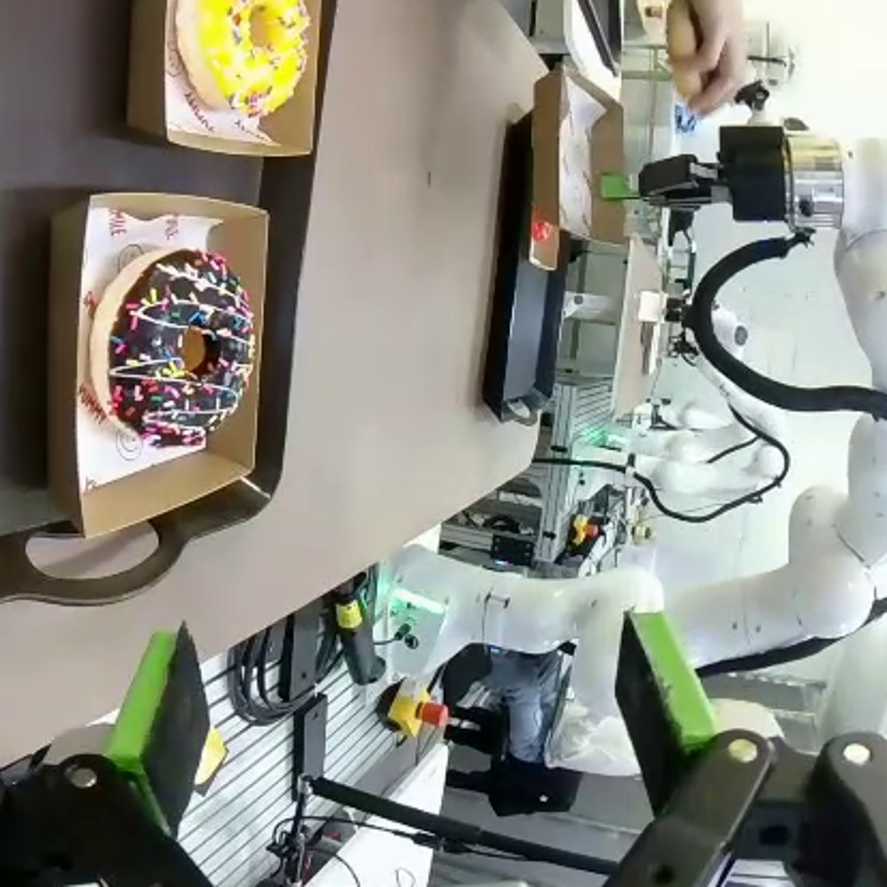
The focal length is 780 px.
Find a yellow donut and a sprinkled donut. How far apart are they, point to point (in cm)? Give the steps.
Yellow donut: at (243, 18), depth: about 34.3 cm
Sprinkled donut: at (170, 350), depth: about 33.6 cm
Offset in the image plane: about 16.5 cm
Depth offset = 34.3 - 33.6 = 0.7 cm
Total distance = sqrt(offset in the image plane^2 + depth offset^2) = sqrt(16.5^2 + 0.7^2) = 16.5 cm
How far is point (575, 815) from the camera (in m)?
3.58
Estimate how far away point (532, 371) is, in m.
1.10
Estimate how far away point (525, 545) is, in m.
2.77
